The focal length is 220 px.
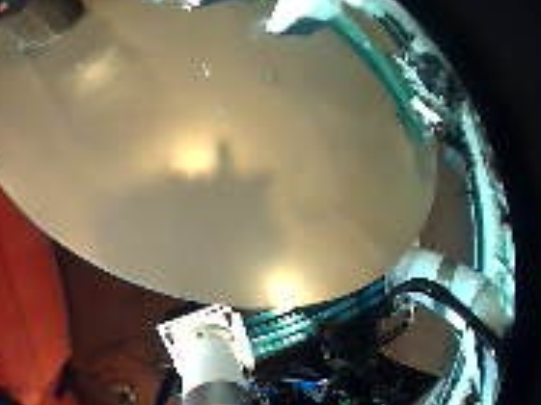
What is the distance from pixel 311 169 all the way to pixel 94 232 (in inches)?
11.09

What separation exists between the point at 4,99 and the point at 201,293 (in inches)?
15.83

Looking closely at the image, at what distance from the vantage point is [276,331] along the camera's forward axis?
1.199 feet

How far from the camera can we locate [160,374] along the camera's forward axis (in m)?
0.814

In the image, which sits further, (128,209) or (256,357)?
(256,357)

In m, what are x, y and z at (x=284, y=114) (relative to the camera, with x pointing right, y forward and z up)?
(0.027, 0.300, 0.109)

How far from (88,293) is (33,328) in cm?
35.4

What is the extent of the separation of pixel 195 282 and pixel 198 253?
1.44 inches

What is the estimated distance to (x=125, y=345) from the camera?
749mm

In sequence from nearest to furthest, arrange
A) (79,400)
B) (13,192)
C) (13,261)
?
(13,192) → (13,261) → (79,400)

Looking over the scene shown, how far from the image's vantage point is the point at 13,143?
0.158 meters

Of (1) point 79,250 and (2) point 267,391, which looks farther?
(2) point 267,391

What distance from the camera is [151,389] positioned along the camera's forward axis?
0.787 metres

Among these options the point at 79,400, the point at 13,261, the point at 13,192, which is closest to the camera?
the point at 13,192

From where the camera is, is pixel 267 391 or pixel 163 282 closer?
pixel 163 282

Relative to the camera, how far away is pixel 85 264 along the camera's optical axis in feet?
2.313

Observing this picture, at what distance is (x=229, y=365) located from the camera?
0.789ft

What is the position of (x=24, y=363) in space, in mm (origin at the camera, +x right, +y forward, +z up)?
(-734, 239, -507)

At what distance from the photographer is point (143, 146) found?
23.0cm

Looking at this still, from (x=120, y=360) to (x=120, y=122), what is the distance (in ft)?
3.825

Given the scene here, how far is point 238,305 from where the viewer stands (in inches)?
10.48

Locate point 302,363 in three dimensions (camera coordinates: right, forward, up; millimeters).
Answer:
(96, 383, -284)

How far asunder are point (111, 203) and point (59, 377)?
124.4 centimetres
